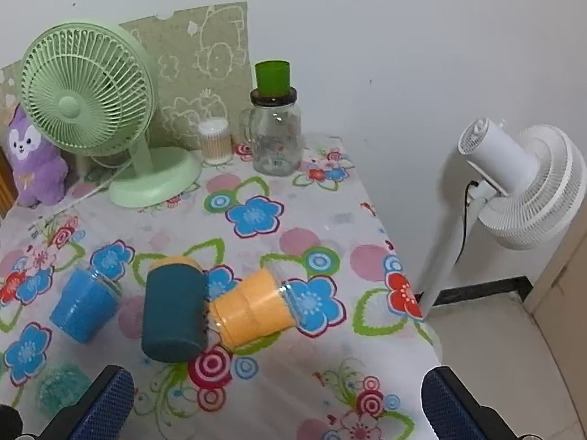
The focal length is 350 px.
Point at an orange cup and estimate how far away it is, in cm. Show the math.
Location: (255, 307)
Edge pixels: (215, 325), (283, 295)
Size in the image = √((283 - 215)² + (325 - 295)²) = 74 px
True size ≈ 7.2 cm
Depth = focal length × true size / size in the image = 350 × 7.2 / 74 = 34.1 cm
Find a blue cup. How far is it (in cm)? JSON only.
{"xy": [83, 304], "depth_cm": 34.9}
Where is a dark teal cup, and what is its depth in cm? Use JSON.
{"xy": [174, 312], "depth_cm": 33.6}
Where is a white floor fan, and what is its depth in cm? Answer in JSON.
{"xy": [523, 184], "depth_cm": 54.1}
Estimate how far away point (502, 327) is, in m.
1.156
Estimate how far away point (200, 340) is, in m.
0.336
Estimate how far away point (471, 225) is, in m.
0.678
